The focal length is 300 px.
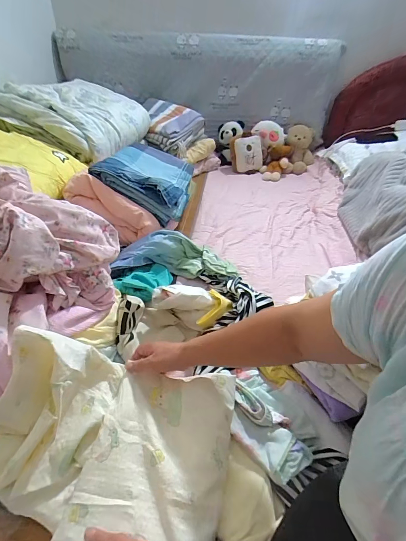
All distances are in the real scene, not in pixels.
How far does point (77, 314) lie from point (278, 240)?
2.562ft

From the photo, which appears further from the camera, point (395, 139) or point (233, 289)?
point (395, 139)

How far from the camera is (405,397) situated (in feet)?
0.75

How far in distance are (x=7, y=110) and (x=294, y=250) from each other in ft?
3.53

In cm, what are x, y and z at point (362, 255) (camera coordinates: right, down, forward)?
(52.3, -4.9, 96.6)

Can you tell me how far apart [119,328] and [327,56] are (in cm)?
184.6

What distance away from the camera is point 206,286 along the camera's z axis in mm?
856

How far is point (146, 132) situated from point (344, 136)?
3.399 ft

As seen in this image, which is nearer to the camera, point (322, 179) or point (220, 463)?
point (220, 463)

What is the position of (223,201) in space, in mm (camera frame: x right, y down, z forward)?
(93, -311, 1323)

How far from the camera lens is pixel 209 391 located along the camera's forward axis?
525 mm

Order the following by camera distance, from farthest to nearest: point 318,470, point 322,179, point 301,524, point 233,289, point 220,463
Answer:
1. point 322,179
2. point 233,289
3. point 318,470
4. point 220,463
5. point 301,524

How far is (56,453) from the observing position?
0.44 m

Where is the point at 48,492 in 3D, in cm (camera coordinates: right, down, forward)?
(-22.2, 31.9, 42.4)

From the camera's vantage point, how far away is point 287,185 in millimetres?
1527

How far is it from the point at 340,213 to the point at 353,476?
103.2 centimetres

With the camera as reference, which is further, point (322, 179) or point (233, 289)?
point (322, 179)

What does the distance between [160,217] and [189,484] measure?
0.69m

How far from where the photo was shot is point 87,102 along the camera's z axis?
1165 millimetres

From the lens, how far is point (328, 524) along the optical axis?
341 mm

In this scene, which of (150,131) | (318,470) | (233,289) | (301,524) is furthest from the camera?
(150,131)

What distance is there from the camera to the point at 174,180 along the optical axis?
1032 millimetres

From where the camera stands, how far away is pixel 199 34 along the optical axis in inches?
61.48
